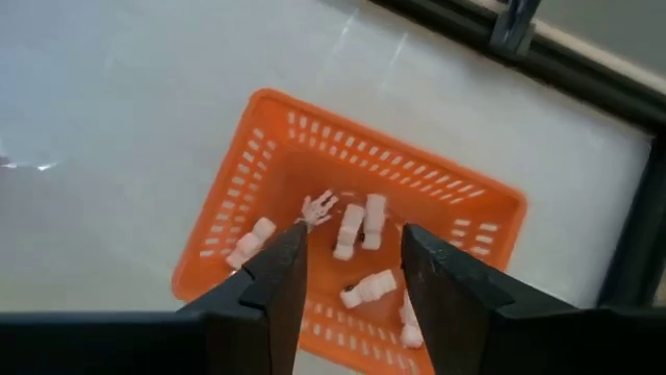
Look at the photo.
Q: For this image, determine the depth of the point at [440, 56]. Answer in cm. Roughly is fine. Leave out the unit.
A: 24
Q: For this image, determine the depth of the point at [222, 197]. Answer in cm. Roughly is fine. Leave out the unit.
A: 17
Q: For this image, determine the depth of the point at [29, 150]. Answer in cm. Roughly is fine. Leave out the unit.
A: 22
